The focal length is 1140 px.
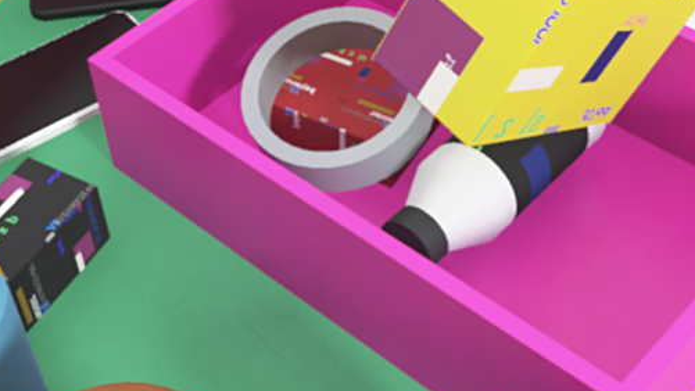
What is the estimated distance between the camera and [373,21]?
569 mm

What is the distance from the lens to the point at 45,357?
0.519 meters

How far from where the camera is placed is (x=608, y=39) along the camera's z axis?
478 millimetres

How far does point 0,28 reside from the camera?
0.683 m

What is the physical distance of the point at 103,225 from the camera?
55.7 centimetres

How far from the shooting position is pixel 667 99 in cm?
57.8

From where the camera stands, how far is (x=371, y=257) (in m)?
0.472

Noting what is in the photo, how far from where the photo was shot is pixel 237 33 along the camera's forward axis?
618mm

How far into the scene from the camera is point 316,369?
51.4 centimetres
